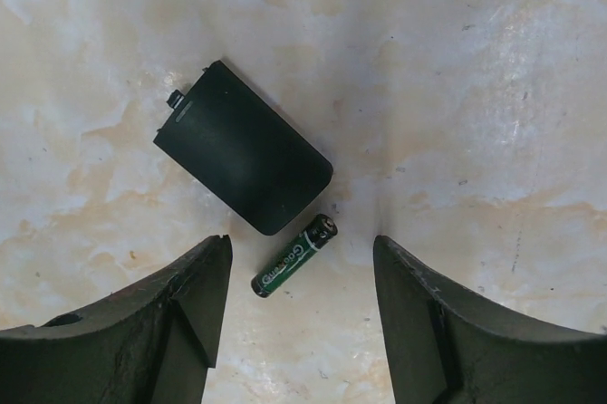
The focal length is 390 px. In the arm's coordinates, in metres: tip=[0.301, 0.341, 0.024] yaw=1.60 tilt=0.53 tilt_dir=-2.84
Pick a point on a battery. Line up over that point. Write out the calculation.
Battery: at (294, 256)
Where the gripper would land: (298, 243)
Offset right in the picture ~ -0.001 m
Offset up in the picture ~ -0.006 m
Picture right, in the arm's axes = (cos(yaw), sin(yaw)) = (cos(1.60), sin(1.60)) = (-0.029, 1.000)
Picture up, in the arm's axes = (-sin(yaw), cos(yaw)) = (-1.000, -0.029)
Move = offset right * picture right + offset up * picture up = -0.001 * (-0.029, 1.000) + (-0.006) * (-1.000, -0.029) = (0.006, -0.001) m
New position = tip + move = (0.301, 0.341) + (0.006, -0.001) = (0.307, 0.340) m
Distance to move = sqrt(0.006**2 + (-0.001)**2) = 0.006 m
Lined up already (within 0.02 m)? 0.006 < 0.02, so yes
